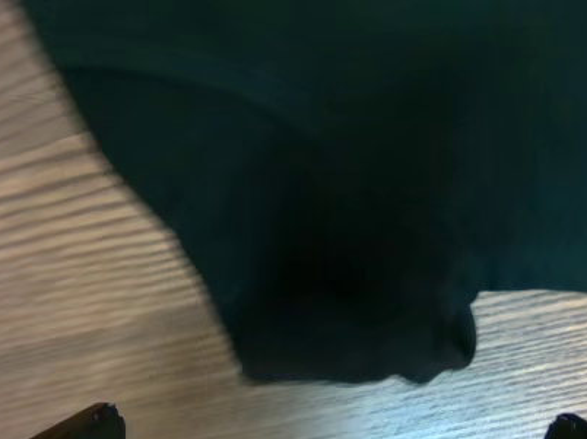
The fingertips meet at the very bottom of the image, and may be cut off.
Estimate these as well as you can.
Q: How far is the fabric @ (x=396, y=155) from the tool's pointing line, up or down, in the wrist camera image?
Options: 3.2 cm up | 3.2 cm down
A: 3.2 cm up
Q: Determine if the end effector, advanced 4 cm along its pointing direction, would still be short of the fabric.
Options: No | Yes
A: Yes
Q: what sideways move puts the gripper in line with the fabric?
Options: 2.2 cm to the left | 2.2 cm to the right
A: 2.2 cm to the right
